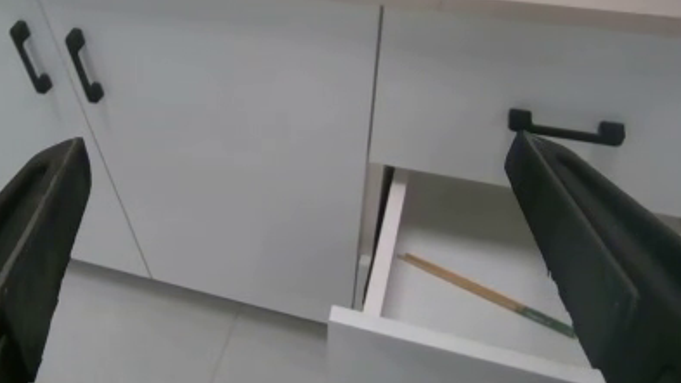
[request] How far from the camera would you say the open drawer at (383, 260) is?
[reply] Somewhere near 637 millimeters.
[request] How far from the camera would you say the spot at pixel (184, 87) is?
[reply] Somewhere near 648 millimeters.
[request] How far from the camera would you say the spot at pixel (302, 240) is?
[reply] Somewhere near 829 millimeters.
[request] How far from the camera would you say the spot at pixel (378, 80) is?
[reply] Somewhere near 591 millimeters.
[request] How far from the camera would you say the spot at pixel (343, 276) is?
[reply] Somewhere near 881 millimeters.
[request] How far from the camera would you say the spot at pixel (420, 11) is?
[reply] Somewhere near 523 millimeters.
